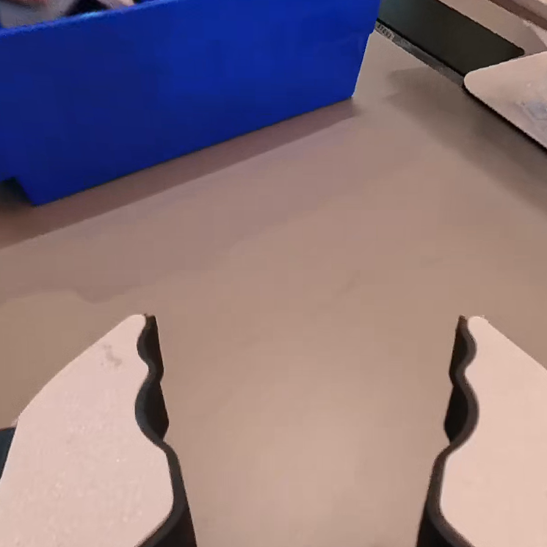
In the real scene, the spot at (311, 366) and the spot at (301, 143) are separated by 0.20 m, point to point.
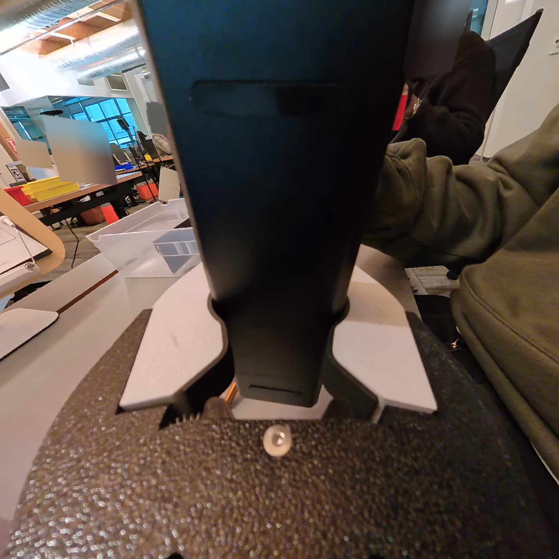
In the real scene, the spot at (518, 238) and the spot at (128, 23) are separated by 7.32 m, point to point.
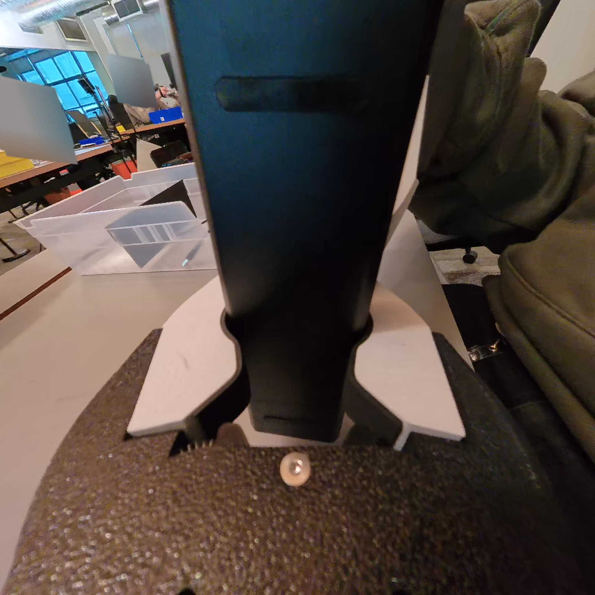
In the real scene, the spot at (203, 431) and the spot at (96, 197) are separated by 0.57 m, point to point.
